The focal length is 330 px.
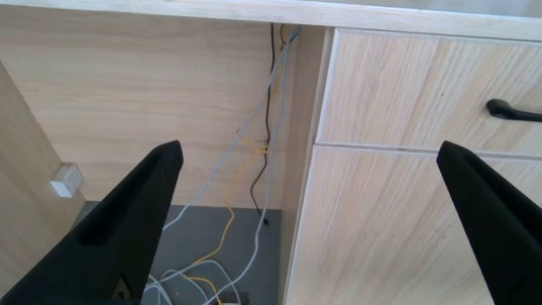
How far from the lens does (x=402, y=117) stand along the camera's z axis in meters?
0.329

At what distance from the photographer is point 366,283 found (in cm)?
59.3

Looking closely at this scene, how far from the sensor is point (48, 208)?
3.603ft

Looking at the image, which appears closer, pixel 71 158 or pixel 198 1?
pixel 198 1

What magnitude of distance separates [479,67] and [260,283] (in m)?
0.950

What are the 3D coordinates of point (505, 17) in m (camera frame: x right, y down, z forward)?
(0.177, -0.102, 0.255)

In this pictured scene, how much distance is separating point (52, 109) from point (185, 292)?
656mm

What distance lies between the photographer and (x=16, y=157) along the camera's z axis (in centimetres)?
96.8

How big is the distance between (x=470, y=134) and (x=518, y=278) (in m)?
0.297

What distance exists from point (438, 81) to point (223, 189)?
3.190 feet

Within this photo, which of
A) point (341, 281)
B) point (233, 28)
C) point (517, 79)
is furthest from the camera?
point (233, 28)

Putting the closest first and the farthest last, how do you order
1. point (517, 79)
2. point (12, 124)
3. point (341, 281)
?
point (517, 79) < point (341, 281) < point (12, 124)

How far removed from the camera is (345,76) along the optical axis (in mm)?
301

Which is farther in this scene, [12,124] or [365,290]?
[12,124]

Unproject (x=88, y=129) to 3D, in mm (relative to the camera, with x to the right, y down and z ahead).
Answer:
(-539, -65, 1053)

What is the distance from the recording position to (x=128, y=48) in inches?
33.88

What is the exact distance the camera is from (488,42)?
272 millimetres

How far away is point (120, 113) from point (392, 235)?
0.825 m

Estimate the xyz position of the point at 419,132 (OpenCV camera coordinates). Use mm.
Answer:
(152, -19, 342)

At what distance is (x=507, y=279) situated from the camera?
3.47 inches

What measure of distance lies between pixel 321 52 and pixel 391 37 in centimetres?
5.9

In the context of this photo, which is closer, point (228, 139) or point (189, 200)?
point (228, 139)

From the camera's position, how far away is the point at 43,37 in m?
0.860
